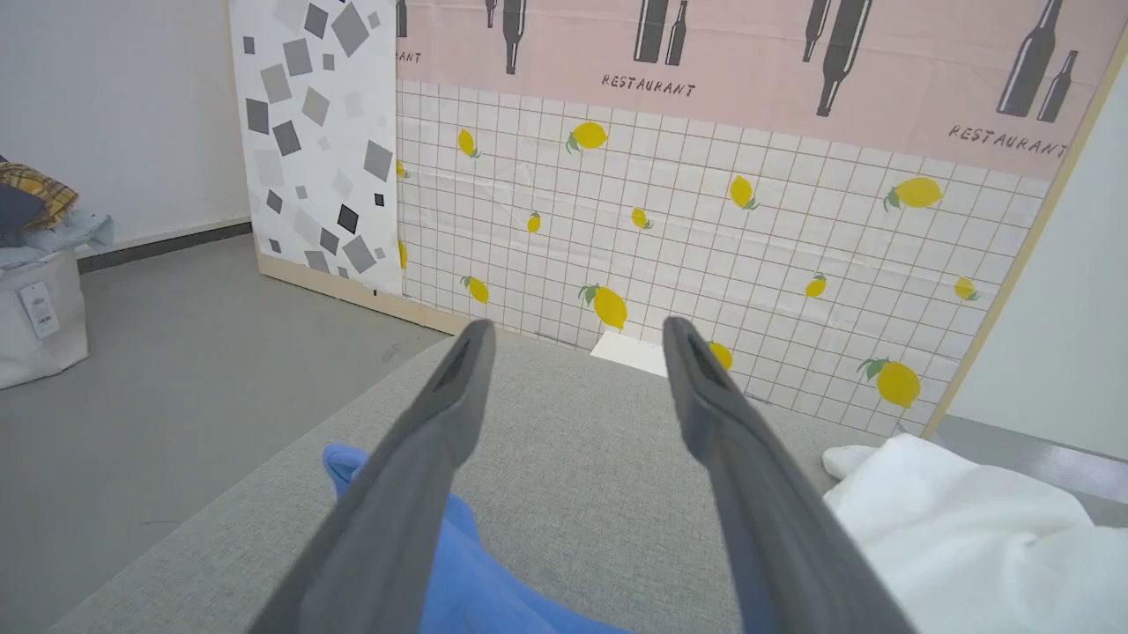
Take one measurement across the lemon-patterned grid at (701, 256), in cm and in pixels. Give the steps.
Actual span ≈ 125.3 cm
Endpoints: (400, 199), (984, 311)
Span in pixels = √((984 - 400)² + (311 - 199)²) = 595 px
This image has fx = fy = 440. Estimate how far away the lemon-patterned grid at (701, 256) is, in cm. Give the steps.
Depth = focal length × actual span / span in pixels = 440 × 125.3 / 595 = 92.7 cm
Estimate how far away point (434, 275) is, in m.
1.16
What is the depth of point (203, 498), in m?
0.70
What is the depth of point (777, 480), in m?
0.08
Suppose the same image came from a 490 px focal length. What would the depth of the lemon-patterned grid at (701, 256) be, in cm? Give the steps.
Depth = focal length × actual span / span in pixels = 490 × 125.3 / 595 = 103.2 cm
